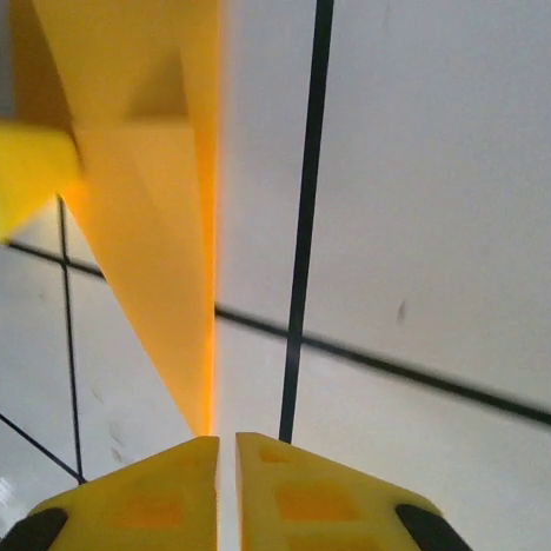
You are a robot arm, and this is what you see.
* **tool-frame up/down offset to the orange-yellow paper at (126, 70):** 3in up.
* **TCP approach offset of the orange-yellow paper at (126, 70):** 3in.
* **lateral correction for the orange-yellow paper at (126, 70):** Left.
